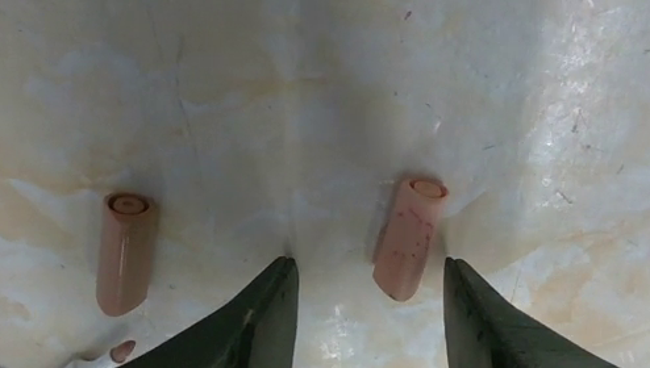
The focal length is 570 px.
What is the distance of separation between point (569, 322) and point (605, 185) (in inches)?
1.84

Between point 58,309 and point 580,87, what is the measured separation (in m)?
0.147

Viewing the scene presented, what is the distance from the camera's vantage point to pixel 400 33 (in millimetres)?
122

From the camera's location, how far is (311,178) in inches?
5.48

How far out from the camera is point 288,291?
0.431ft

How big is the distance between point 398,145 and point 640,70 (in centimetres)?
5.8

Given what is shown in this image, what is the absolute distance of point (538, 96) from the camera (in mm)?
128

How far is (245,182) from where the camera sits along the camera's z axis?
14.0cm

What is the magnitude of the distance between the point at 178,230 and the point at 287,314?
0.038 metres

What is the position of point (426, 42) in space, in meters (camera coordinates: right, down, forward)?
(0.022, -0.031, 0.123)

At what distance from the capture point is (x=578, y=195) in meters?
0.140

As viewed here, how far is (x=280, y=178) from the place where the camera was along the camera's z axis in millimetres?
139

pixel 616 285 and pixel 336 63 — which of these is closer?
pixel 336 63

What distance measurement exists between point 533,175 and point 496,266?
2.9 centimetres

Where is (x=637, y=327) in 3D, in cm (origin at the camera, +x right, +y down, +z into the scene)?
(9.4, 4.3, 16.3)

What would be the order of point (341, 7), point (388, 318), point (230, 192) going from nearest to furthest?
point (341, 7), point (230, 192), point (388, 318)

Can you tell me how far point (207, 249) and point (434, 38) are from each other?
0.078 m

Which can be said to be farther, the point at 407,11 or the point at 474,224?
the point at 474,224

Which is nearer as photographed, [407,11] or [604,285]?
[407,11]

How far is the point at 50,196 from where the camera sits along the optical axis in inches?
5.61

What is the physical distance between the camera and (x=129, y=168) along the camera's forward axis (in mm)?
138

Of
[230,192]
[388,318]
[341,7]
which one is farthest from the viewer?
[388,318]

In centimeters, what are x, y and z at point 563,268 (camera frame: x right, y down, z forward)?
(6.6, 2.3, 15.2)
